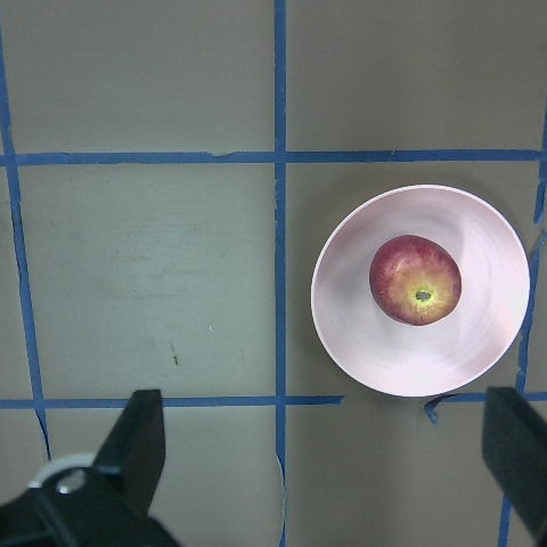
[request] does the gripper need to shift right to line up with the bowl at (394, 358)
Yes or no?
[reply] yes
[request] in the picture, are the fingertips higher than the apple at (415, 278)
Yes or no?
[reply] no
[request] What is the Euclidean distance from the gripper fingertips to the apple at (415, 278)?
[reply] 282 millimeters
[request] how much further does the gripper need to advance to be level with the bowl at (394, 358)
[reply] 338 millimeters
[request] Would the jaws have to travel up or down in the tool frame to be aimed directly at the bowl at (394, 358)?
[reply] down
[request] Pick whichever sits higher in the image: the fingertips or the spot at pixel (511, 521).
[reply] the fingertips
